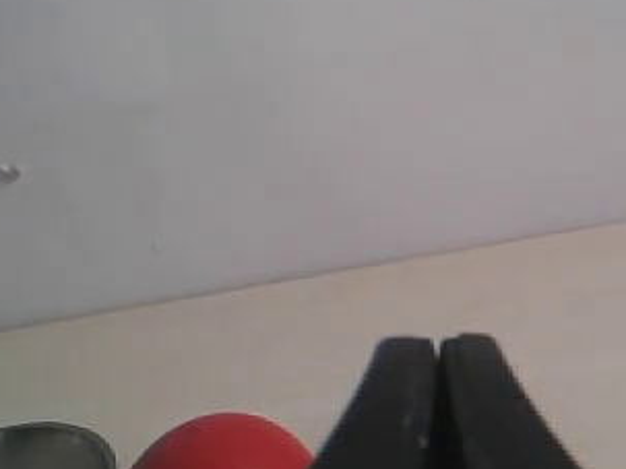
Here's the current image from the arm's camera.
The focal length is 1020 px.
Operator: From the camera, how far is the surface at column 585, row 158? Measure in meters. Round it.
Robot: Estimated at 0.66 meters.
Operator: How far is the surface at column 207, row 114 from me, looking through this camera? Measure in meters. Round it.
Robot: I'd estimate 0.70 meters.
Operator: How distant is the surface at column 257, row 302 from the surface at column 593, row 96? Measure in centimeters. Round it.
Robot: That's roughly 27 centimeters.
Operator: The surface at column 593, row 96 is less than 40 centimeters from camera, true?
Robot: No
